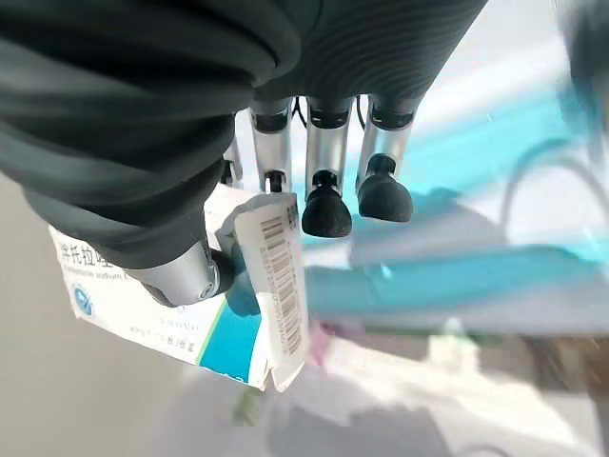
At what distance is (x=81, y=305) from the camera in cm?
13.0

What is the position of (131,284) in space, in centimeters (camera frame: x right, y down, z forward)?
(-6.8, 2.1, 11.7)

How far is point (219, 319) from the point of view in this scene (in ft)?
0.345

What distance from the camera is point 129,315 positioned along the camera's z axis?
0.391 ft

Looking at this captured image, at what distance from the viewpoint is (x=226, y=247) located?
3.84 inches

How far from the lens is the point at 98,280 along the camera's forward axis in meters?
0.123

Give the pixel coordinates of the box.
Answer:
[251, 286]

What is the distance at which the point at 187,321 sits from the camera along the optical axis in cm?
11.0

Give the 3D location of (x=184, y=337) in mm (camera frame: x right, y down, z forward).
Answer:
(-44, 40, 110)

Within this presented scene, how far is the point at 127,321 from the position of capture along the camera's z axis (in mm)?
120

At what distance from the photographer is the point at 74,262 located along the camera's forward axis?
126mm
